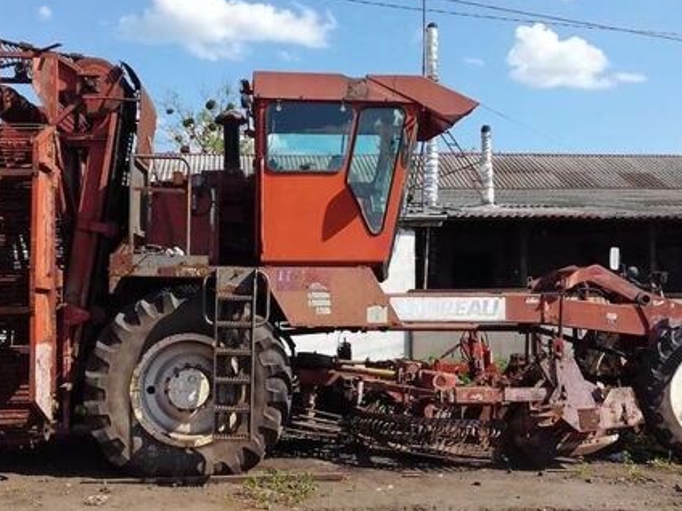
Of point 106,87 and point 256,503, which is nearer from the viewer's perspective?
point 256,503

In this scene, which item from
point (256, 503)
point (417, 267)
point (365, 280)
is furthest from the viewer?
point (417, 267)

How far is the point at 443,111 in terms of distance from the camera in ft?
24.7

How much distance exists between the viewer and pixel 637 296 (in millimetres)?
8421

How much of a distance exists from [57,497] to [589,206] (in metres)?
14.4

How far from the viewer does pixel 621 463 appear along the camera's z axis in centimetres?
788

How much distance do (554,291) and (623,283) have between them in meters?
0.76

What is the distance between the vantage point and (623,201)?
20.1 m

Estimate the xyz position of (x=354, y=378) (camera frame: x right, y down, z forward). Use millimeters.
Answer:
(123, 1112, 7856)

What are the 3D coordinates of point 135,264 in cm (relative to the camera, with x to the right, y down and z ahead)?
(-173, 7, 730)

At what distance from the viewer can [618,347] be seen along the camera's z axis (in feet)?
28.2

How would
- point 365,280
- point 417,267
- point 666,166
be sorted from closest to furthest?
1. point 365,280
2. point 417,267
3. point 666,166

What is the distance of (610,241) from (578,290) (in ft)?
41.2

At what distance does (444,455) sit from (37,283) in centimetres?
375

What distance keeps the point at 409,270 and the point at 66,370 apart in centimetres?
816

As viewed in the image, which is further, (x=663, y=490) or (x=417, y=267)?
(x=417, y=267)

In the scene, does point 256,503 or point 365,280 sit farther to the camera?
point 365,280

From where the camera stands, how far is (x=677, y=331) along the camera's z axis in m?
7.92

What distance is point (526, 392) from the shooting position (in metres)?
7.47

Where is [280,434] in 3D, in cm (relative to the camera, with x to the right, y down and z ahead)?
(-52, 155, 750)

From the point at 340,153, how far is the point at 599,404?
3.13 meters

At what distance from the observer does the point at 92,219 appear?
291 inches

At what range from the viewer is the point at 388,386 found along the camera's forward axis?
775 cm
